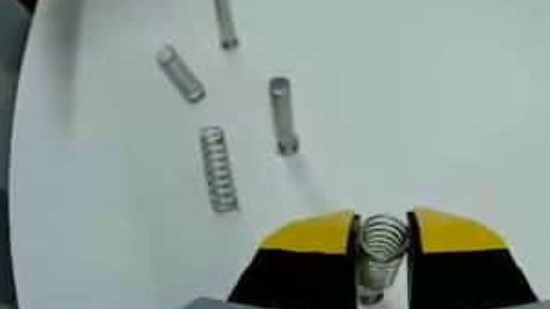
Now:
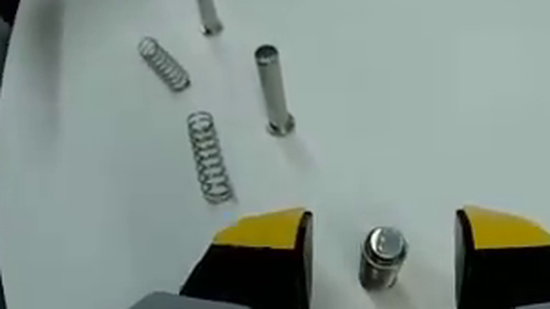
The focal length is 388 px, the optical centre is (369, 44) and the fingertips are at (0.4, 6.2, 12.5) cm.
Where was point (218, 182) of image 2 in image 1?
[225, 192]
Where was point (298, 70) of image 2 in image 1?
[308, 92]
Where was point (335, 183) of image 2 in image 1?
[335, 200]
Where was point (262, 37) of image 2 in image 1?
[275, 59]
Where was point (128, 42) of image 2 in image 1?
[147, 48]
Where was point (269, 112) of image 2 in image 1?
[278, 133]
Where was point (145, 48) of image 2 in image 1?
[163, 56]
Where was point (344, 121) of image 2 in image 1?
[346, 145]
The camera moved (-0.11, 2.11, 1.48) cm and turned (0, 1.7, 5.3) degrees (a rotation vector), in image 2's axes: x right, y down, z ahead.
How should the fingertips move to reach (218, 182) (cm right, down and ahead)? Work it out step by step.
Same point in image 1: (225, 192)
Lens distortion: too large to triangulate
Depth by eye ≈ 18.3 cm
Right of the camera ≈ -7.9 cm
Down from the camera ≈ 7.2 cm
Offset = (right, down, depth) - fingertips = (-7.9, 7.2, 18.3) - (0.4, 6.2, 12.5) = (-8.3, 1.0, 5.8) cm
Would closing now pinch that exact spot? no
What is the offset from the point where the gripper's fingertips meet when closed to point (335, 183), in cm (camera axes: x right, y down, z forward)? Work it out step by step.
Same point in image 1: (335, 200)
Lens distortion: too large to triangulate
Depth by eye ≈ 19.0 cm
Right of the camera ≈ -1.8 cm
Down from the camera ≈ 7.2 cm
Offset = (right, down, depth) - fingertips = (-1.8, 7.2, 19.0) - (0.4, 6.2, 12.5) = (-2.2, 1.0, 6.5) cm
Would closing now pinch that exact spot? no
